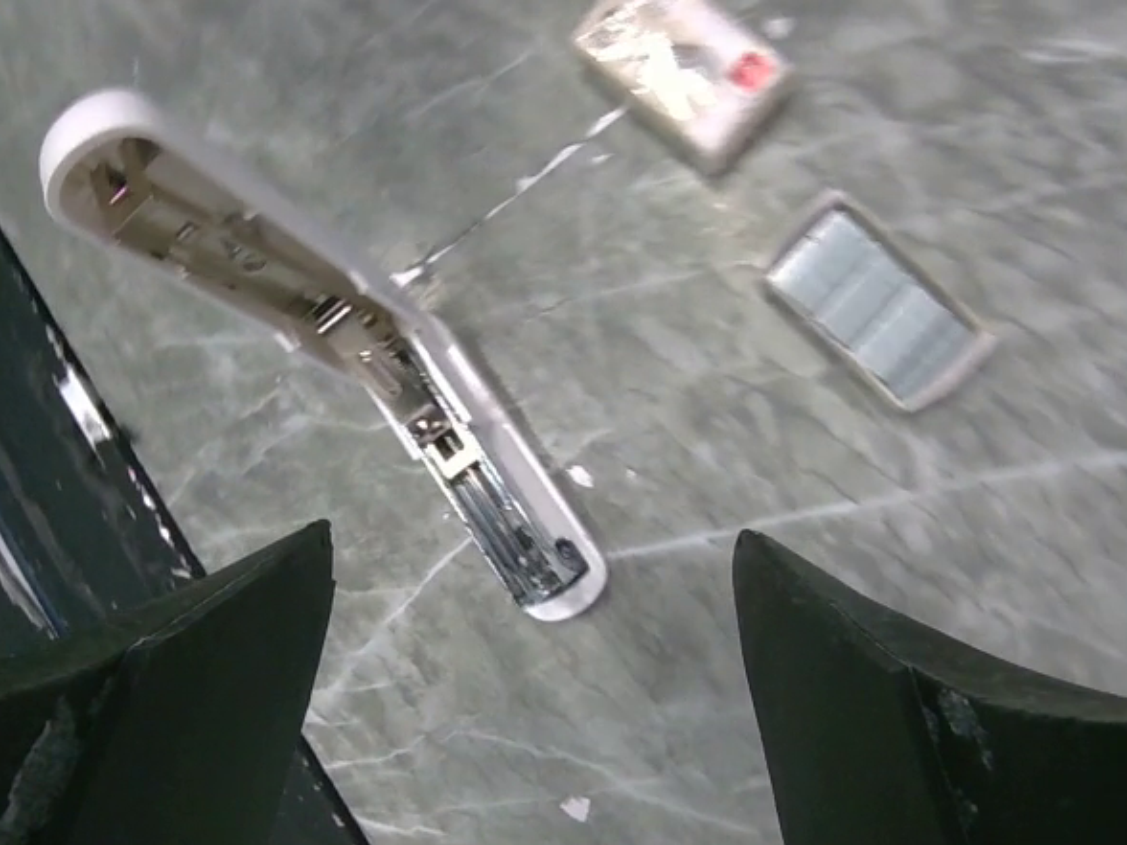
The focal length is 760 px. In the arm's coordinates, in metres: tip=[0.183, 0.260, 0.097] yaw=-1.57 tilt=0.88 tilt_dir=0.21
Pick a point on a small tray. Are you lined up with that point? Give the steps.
Small tray: pixel (838, 273)
Going straight down, the gripper lands at: (610, 509)
Gap right in the picture ≈ 0.065 m
Gap up in the picture ≈ 0.067 m
Picture right, in the arm's axes = (cos(yaw), sin(yaw)) = (cos(-1.57), sin(-1.57)) = (0.001, -1.000)
Picture up, in the arm's axes = (-sin(yaw), cos(yaw)) = (1.000, 0.001)
Move = gap right · picture right + gap up · picture up = 0.065 · (0.001, -1.000) + 0.067 · (1.000, 0.001) = (0.067, -0.065) m
New position = tip + move = (0.183, 0.260) + (0.067, -0.065) = (0.250, 0.195) m
Length of the move = √(0.067² + (-0.065)²) = 0.093 m
Lined up (within 0.02 m)? 0.093 ≥ 0.02, so no
